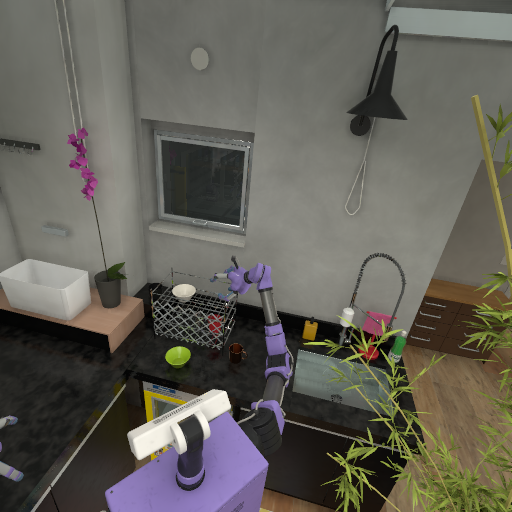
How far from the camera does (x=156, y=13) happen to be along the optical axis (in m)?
1.414

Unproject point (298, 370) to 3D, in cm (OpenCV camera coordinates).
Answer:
(26.3, 70.8, 192.3)

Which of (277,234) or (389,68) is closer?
(389,68)

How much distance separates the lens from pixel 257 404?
0.988 m

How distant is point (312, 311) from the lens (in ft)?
6.356

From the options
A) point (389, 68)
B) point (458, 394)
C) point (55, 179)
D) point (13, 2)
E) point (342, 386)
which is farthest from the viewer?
point (458, 394)

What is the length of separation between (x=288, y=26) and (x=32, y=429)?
6.581 feet

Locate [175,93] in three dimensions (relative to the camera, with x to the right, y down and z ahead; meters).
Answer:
(-0.401, -0.809, 1.548)

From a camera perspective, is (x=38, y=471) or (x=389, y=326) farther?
(x=389, y=326)

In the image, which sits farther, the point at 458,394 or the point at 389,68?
the point at 458,394

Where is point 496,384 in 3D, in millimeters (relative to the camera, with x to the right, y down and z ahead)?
(2292, 1225, 2963)

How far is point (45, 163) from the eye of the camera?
1.635m

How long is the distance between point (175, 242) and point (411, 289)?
1408 millimetres

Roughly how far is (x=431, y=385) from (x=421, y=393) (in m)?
0.172

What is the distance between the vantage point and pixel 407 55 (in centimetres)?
128.1

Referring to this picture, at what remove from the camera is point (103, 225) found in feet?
5.672

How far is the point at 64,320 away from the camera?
1678 millimetres

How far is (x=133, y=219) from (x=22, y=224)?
2.226 feet

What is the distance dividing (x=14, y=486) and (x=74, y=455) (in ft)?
0.776

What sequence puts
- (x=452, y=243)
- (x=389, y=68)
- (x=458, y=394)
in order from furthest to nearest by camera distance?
(x=452, y=243), (x=458, y=394), (x=389, y=68)

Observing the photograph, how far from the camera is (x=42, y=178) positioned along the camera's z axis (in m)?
1.681

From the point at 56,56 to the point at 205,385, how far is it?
1669mm

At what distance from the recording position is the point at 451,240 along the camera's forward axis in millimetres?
3029
